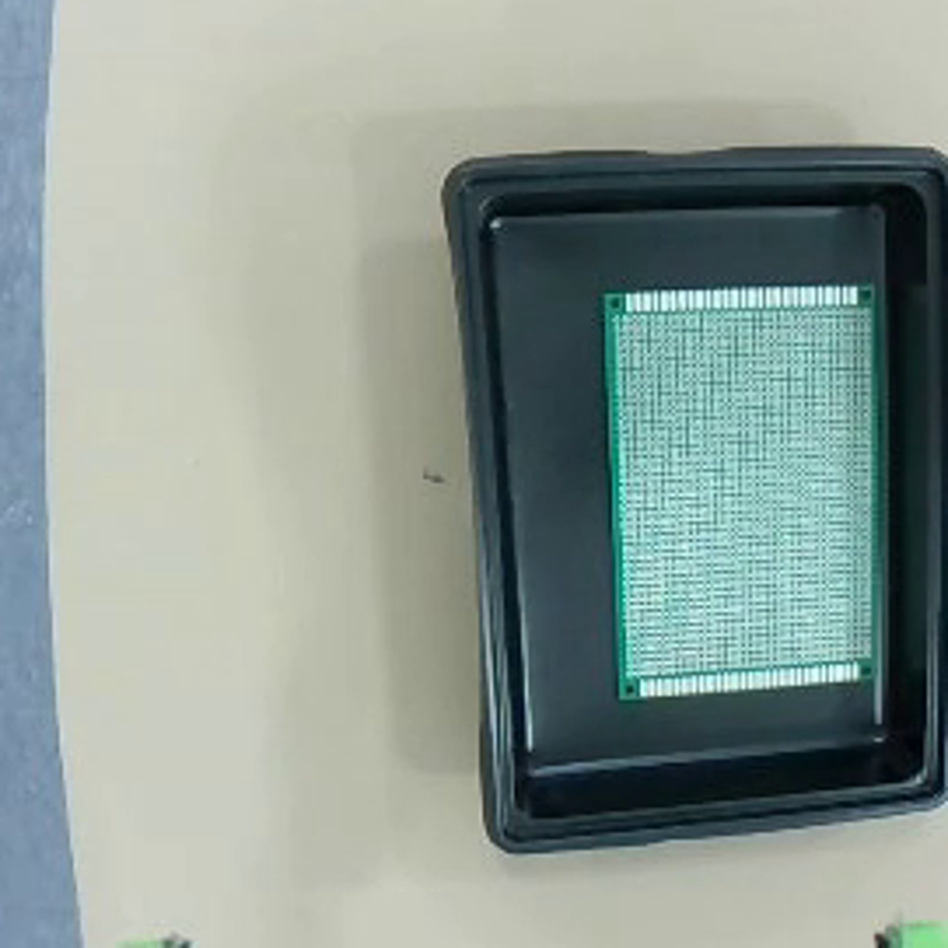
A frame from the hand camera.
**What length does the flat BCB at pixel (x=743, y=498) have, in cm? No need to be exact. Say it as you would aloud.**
Twelve centimetres

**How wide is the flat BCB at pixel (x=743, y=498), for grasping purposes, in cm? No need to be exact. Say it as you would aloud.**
Eight centimetres

